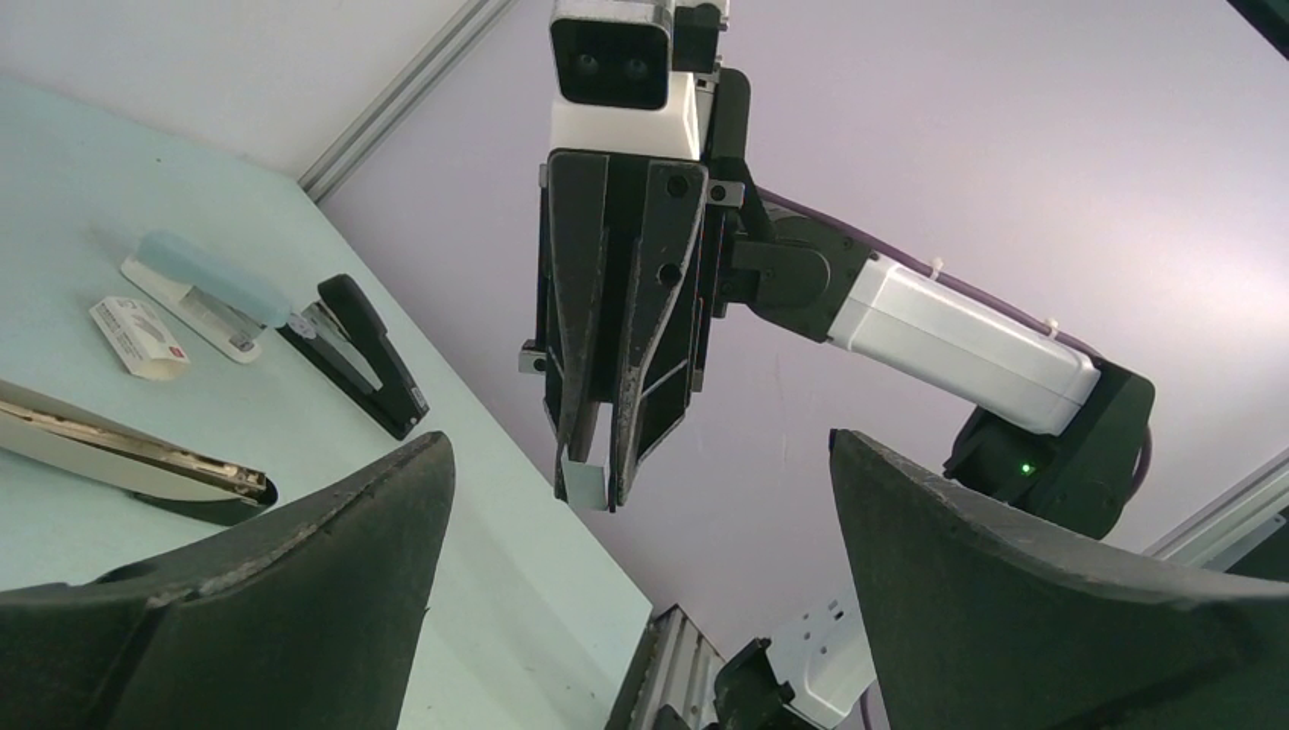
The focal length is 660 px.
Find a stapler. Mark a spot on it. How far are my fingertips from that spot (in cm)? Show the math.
Where the fingertips would meet: pixel (641, 445), depth ≈ 14.9 cm
Stapler: pixel (333, 330), depth ≈ 57.8 cm
Forward = object depth - fingertip depth = 57.8 - 14.9 = 42.9 cm
Right of the fingertips ≈ -27.8 cm
Down from the fingertips ≈ -5.0 cm
Total distance = sqrt(forward^2 + right^2 + down^2) = sqrt(42.9^2 + (-27.8)^2 + (-5.0)^2) = 51.4 cm
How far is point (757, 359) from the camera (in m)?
0.805
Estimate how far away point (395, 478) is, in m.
0.115
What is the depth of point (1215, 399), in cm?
73.0
